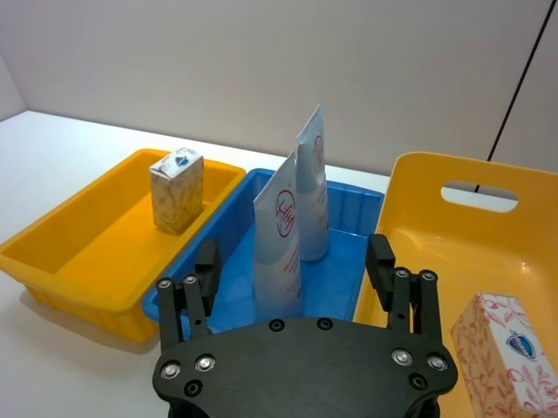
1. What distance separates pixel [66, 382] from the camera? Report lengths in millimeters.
~294 mm
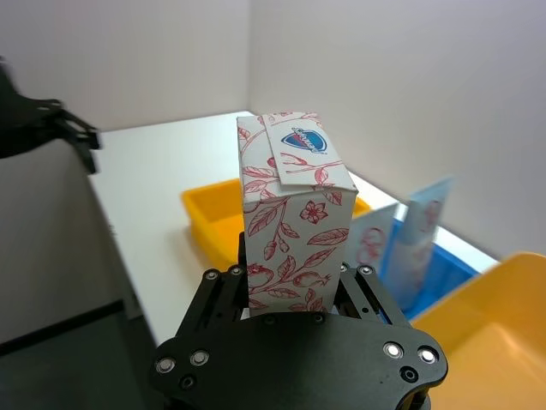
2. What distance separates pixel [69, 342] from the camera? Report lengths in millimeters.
~1061 mm
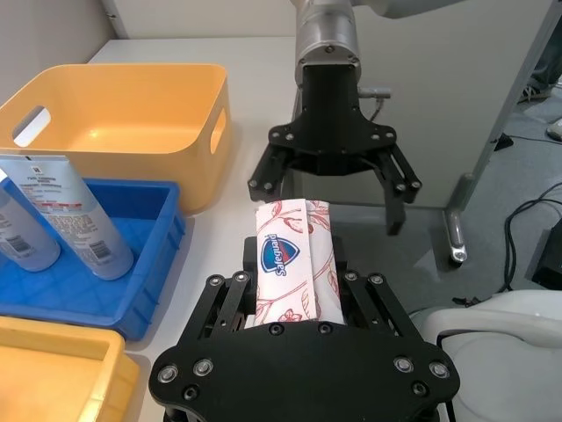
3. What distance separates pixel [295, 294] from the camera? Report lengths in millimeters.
~141 mm
